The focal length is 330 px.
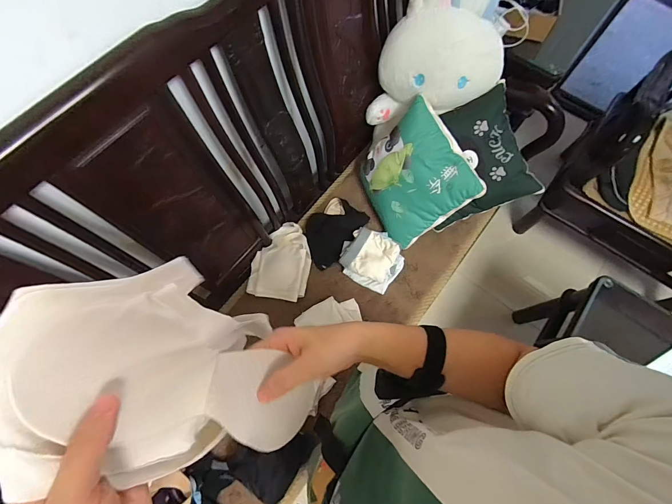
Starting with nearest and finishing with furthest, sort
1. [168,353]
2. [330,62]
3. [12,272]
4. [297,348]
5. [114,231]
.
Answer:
[168,353], [297,348], [12,272], [114,231], [330,62]

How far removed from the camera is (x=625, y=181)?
1.12 m

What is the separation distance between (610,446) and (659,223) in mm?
1289

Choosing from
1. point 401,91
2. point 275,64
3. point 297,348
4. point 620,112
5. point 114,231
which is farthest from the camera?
point 620,112

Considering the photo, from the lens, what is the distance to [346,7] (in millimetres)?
791

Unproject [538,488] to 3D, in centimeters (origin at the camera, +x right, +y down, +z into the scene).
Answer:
(11.8, 13.8, 19.0)

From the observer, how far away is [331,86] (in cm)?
88.7

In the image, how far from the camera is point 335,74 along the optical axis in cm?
87.9

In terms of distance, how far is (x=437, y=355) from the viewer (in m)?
0.35

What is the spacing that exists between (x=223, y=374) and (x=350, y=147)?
0.99m

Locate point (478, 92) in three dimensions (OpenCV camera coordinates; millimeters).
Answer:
(417, -469, 956)

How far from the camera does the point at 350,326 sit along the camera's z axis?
331 mm

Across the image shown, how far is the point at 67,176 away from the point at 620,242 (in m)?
1.65

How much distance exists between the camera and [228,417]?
274 mm

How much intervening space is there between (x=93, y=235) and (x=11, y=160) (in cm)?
18.1

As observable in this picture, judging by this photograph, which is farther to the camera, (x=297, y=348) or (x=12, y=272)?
(x=12, y=272)

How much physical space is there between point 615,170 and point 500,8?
66.7 centimetres

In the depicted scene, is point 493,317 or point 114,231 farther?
point 493,317

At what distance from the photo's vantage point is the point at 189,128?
2.074 ft

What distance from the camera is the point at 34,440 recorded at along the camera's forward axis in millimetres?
185

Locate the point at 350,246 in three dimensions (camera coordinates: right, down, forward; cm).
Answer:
(4.4, -1.7, 103.0)

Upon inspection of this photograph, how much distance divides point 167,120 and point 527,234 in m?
1.55

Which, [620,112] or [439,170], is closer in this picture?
[439,170]
